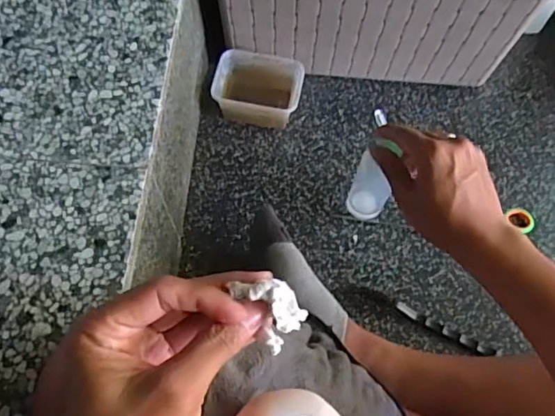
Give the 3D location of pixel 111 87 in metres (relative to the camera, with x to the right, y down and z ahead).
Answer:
(-0.156, -0.113, 0.488)

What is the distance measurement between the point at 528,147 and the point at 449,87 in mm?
130

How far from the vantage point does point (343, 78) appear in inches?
28.20

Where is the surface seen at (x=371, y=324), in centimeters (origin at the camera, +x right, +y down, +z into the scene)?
(10.4, 13.0, 57.9)

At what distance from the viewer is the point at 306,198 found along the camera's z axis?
0.638m

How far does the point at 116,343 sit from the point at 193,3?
0.458 m

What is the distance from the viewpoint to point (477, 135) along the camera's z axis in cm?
68.7

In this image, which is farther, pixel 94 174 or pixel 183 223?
pixel 183 223

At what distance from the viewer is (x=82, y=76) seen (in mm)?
492

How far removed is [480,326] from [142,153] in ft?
1.342

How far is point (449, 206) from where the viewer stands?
0.432m

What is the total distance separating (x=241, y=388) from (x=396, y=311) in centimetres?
30.8

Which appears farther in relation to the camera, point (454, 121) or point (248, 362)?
point (454, 121)

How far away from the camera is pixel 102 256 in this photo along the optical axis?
42.1 cm

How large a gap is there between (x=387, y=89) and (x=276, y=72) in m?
0.159

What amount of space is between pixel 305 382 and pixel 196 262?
0.278 metres

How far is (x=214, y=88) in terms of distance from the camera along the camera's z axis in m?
0.640

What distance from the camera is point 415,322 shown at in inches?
22.65

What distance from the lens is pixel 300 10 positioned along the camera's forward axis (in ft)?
1.972

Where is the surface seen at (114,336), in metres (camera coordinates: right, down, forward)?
(-0.078, 0.061, 0.248)

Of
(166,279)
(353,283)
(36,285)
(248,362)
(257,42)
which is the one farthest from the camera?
(257,42)

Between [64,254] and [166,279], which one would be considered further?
[64,254]

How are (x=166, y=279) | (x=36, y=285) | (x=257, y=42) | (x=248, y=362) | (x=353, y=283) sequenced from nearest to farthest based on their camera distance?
1. (x=166, y=279)
2. (x=248, y=362)
3. (x=36, y=285)
4. (x=353, y=283)
5. (x=257, y=42)
